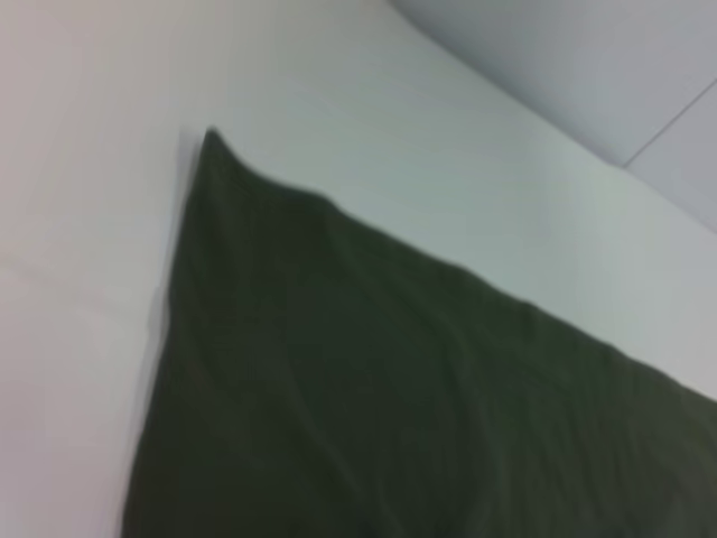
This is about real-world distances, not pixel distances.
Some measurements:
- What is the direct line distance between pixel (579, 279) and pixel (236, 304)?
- 36 cm
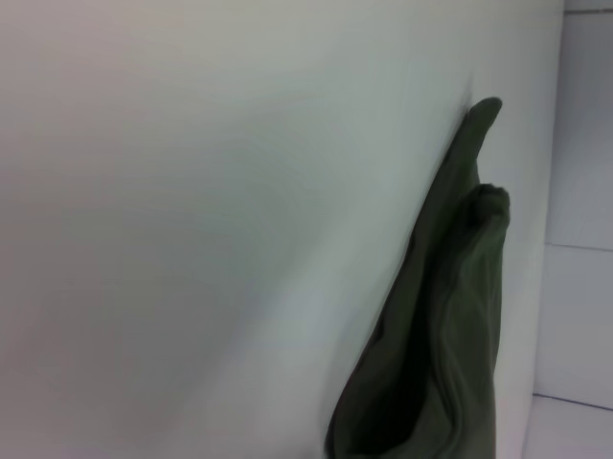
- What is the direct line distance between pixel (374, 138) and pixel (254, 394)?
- 10 cm
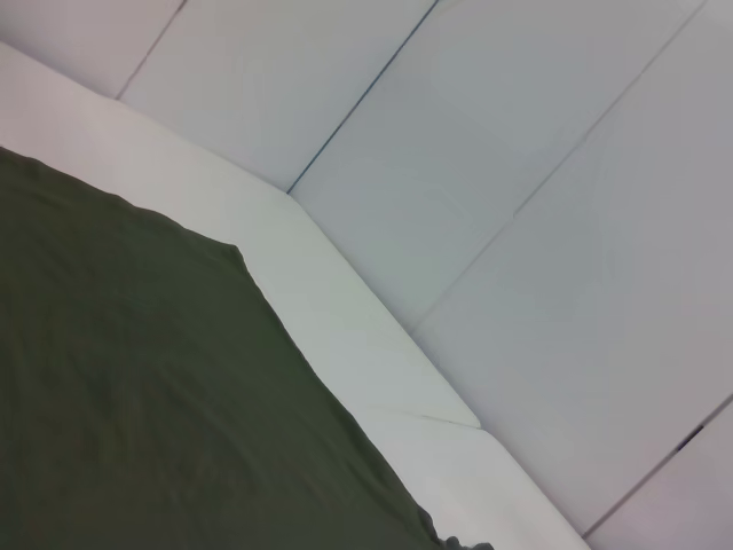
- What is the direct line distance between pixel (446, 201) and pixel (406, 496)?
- 58 cm
